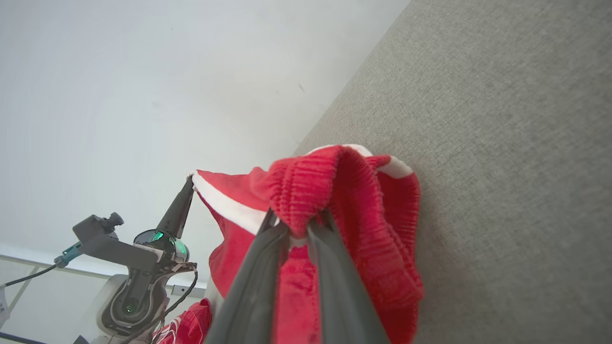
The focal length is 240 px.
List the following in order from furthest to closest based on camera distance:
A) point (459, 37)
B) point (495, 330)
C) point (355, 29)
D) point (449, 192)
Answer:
point (355, 29) > point (459, 37) > point (449, 192) > point (495, 330)

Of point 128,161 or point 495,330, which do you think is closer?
point 495,330

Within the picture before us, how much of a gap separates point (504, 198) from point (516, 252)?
0.88 inches

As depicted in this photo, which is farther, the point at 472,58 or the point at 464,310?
the point at 472,58

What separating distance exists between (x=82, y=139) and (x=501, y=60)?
28.68 inches

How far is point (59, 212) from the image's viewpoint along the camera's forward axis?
2.304ft

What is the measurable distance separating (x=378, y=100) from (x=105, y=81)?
0.500m

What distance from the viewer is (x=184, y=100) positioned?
456 mm

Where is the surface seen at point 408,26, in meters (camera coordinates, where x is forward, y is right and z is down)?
(0.227, 0.102, -0.144)

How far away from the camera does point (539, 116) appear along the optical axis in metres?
0.097

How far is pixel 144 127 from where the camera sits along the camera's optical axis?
499 millimetres

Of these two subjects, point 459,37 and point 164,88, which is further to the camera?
point 164,88

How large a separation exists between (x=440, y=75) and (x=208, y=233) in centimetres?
79.6

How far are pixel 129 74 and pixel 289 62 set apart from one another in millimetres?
297

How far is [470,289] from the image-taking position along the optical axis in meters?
0.096

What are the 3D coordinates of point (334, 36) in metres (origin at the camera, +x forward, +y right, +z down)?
(0.377, 0.050, -0.220)

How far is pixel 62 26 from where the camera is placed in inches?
14.21

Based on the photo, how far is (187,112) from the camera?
1.554 ft

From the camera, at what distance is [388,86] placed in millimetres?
212

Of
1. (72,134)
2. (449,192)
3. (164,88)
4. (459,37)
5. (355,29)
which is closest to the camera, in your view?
(449,192)

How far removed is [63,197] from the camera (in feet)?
2.136

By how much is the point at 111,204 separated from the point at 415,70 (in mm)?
839

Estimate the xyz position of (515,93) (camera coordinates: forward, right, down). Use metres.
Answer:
(0.109, 0.102, -0.038)
